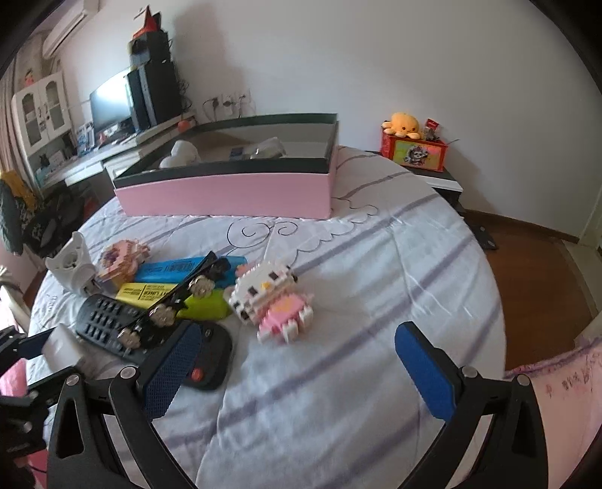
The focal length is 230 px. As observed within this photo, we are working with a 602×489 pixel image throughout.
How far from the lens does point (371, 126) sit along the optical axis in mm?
1068

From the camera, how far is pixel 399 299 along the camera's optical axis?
14.1 centimetres

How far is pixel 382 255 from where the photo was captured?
0.170 metres

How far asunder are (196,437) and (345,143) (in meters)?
1.347

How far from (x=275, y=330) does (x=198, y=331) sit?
1.67 inches

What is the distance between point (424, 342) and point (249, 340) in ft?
0.313

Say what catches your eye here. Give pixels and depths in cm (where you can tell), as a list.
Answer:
- striped bed (376, 282): 15.2 cm
- wooden floor (542, 286)

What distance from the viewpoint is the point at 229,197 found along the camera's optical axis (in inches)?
8.35

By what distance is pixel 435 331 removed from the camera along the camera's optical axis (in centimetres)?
12.0

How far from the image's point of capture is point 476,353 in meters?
0.104

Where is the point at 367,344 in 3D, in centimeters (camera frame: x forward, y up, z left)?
(12.2, -5.0, -4.1)

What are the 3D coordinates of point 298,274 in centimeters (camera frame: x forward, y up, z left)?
(16.4, -1.2, -0.2)

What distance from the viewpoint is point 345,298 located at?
0.146 m

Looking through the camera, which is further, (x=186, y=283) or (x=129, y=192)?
(x=129, y=192)

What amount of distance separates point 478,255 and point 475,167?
4.738 feet

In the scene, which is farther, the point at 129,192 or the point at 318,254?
the point at 129,192

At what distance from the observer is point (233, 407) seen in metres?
0.100

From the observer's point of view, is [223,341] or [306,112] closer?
[223,341]
